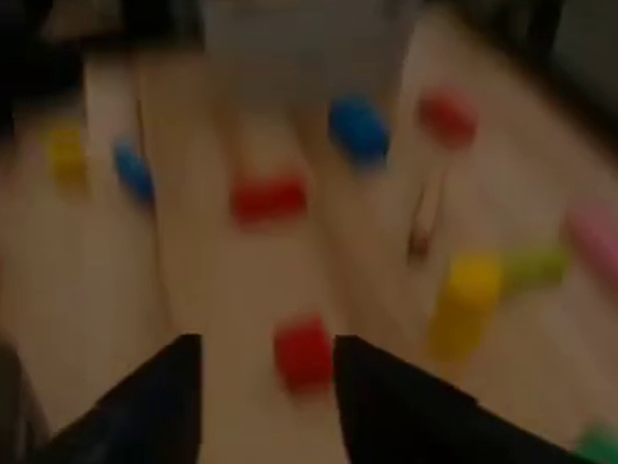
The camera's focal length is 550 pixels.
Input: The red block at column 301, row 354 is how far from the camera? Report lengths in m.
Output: About 0.313m.
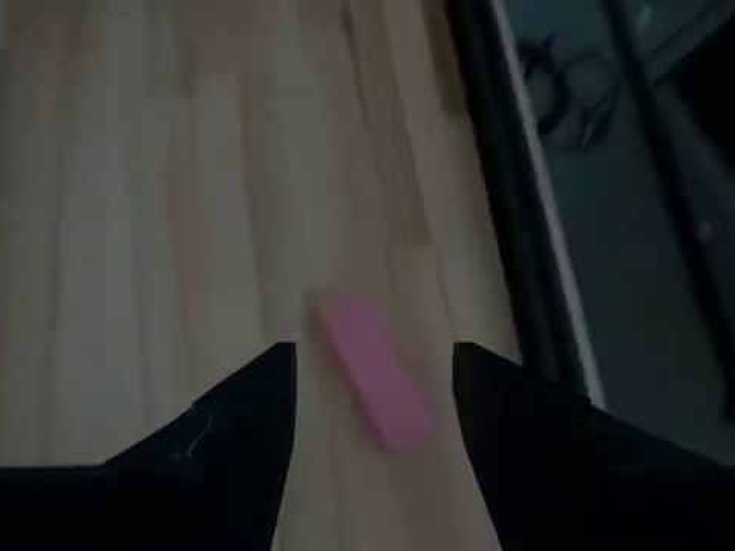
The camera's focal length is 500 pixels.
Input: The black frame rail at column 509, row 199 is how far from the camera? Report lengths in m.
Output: About 0.276m.
